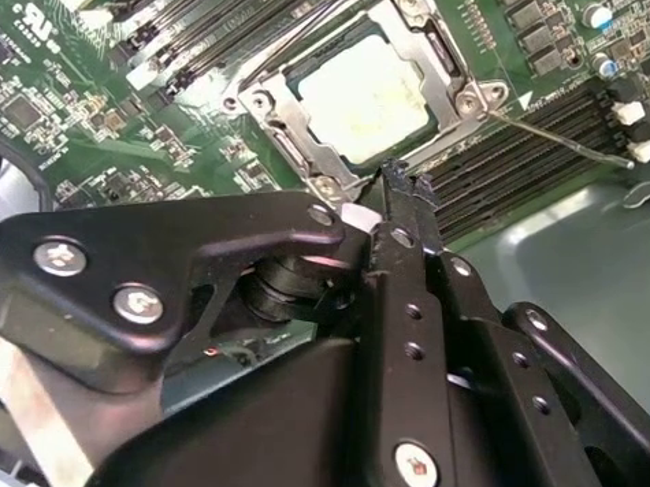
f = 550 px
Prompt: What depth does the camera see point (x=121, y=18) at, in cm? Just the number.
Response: 19.8

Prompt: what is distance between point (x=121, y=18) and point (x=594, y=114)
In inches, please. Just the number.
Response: 7.4

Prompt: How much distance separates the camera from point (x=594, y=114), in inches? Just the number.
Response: 8.5

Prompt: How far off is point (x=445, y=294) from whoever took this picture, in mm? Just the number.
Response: 113

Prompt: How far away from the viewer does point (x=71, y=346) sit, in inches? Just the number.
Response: 2.6

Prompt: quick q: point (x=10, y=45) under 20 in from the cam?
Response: Yes.

